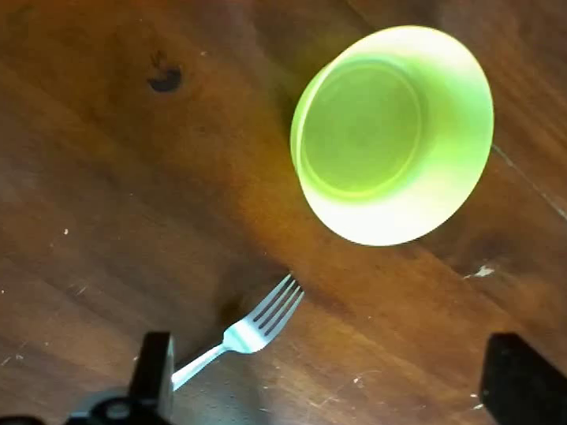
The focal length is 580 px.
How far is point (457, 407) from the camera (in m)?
0.47
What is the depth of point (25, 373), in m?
0.38
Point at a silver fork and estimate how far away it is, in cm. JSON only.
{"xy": [258, 328], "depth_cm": 38.3}
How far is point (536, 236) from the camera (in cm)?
42.8
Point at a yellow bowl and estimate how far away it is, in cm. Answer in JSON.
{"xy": [394, 111], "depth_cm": 36.6}
